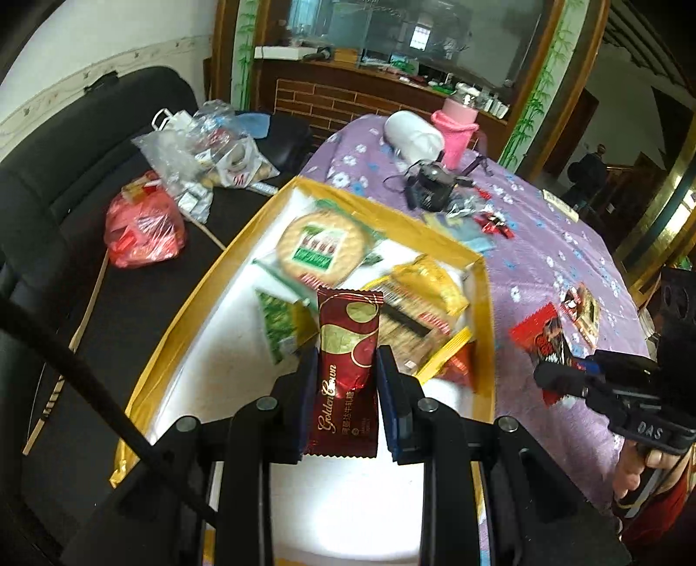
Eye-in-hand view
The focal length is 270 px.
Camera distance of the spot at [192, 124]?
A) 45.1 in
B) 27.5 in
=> B) 27.5 in
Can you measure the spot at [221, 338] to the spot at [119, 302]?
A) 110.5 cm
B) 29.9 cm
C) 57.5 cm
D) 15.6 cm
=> C) 57.5 cm
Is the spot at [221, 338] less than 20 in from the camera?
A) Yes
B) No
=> A) Yes
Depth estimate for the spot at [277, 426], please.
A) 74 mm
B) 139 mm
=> A) 74 mm
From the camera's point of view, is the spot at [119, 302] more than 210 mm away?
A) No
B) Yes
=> B) Yes
